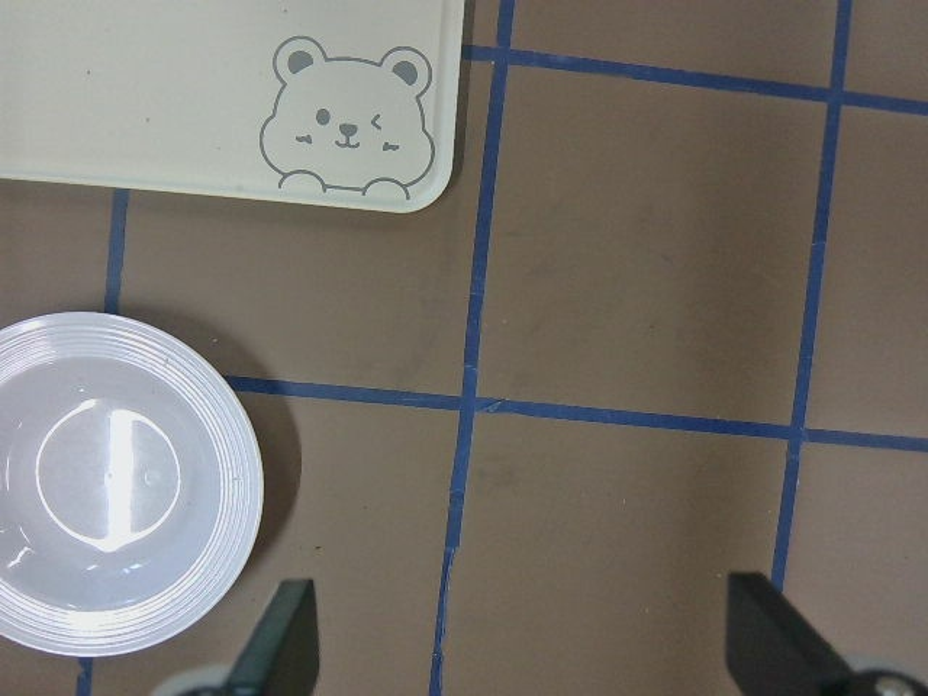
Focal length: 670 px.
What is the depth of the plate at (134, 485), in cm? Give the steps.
True span ≈ 21.9 cm
Edges: (131, 319), (131, 650)
Span in pixels = 650 - 319 = 331 px
Depth = focal length · true span / span in pixels = 670 · 21.9 / 331 = 44.3 cm
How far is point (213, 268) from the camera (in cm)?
45.6
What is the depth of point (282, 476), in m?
0.468
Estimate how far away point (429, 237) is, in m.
0.463
